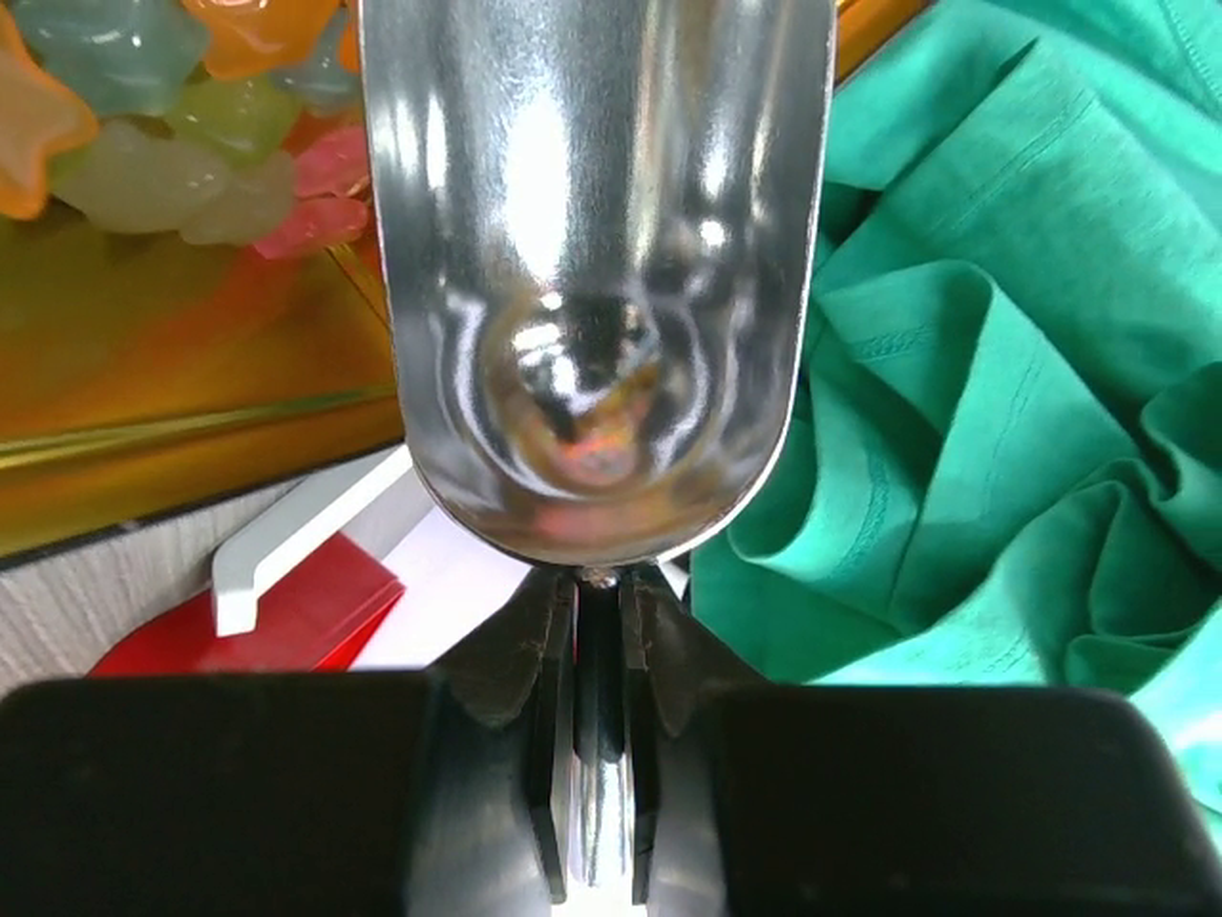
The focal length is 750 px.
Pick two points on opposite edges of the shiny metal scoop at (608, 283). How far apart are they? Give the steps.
Real span ≈ 5.1 cm
Edge pixels: (388, 283), (806, 283)
Span in the image = 806 − 388 = 418 px
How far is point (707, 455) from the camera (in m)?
0.101
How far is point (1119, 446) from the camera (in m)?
0.196
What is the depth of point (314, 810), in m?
0.030
